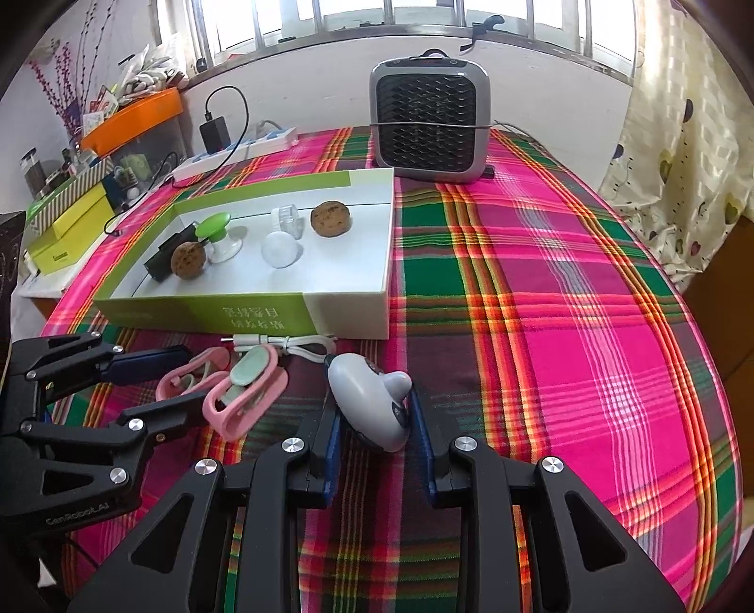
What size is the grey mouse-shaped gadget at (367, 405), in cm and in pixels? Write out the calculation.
Actual size ≈ 2.9 cm
Edges: (365, 440), (370, 362)
Size in pixels = √((370 - 365)² + (440 - 362)²) = 78 px
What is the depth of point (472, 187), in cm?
26.1
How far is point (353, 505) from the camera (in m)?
0.100
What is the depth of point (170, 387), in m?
0.126
